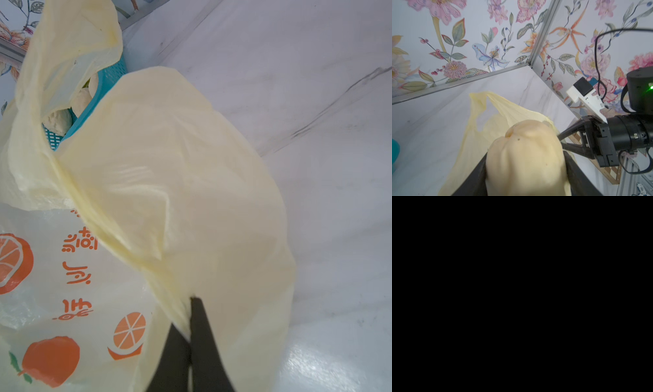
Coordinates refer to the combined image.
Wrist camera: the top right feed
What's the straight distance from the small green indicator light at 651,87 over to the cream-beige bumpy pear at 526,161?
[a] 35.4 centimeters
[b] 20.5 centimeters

[b]

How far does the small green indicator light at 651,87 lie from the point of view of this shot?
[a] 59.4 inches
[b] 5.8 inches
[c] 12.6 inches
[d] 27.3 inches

[b]

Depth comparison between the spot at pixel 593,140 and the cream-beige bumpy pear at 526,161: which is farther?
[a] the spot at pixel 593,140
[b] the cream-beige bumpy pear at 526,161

[a]

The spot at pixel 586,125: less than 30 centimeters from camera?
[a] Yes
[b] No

[a]

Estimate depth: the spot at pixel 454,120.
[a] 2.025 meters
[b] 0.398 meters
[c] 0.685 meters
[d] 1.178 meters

[b]

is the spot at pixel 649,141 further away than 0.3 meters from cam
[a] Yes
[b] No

[b]

